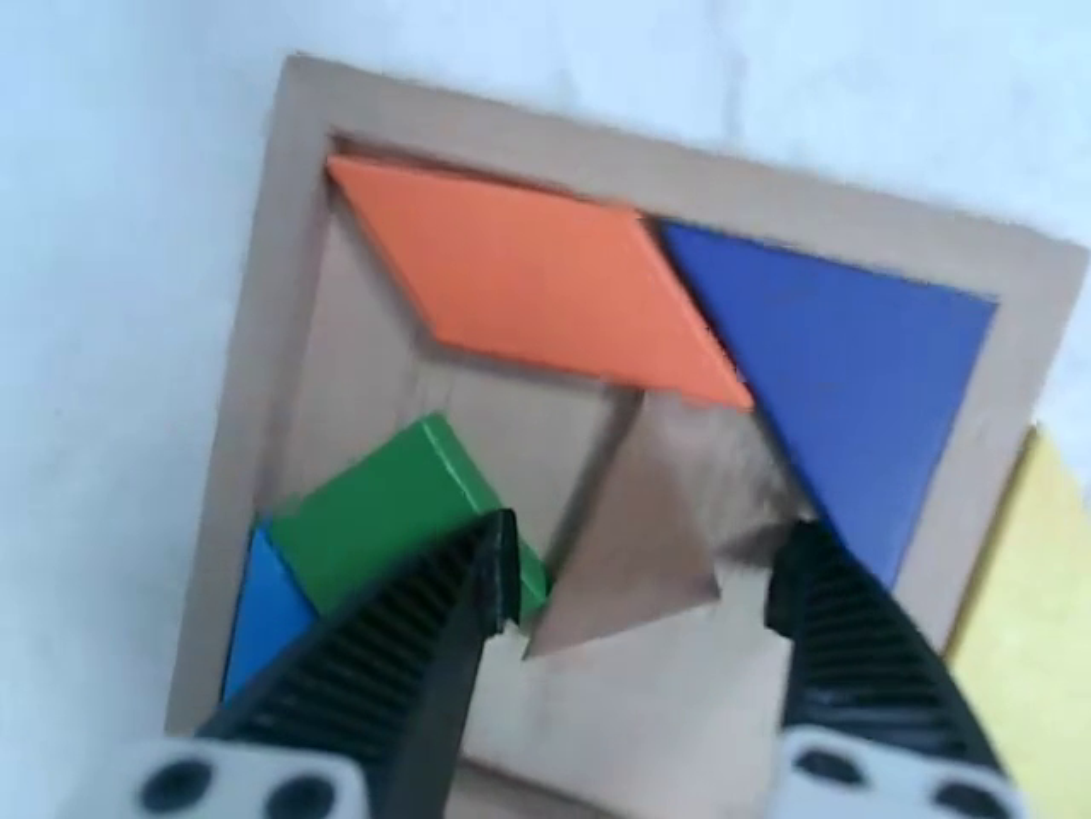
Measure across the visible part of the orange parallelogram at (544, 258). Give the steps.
Real size ≈ 2.6 cm
Edge pixels: (522, 361), (559, 193)
Apparent size = √((559 − 522)² + (361 − 193)²) = 172 px
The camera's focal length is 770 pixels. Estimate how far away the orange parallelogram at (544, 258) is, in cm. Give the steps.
Distance from the camera = focal length × real size / apparent size = 770 × 2.6 / 172 = 11.6 cm
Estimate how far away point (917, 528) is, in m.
0.117
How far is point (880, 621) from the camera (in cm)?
9.9
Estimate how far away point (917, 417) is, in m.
0.114
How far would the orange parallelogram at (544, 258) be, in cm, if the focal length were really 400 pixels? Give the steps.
Distance from the camera = focal length × real size / apparent size = 400 × 2.6 / 172 = 6.0 cm
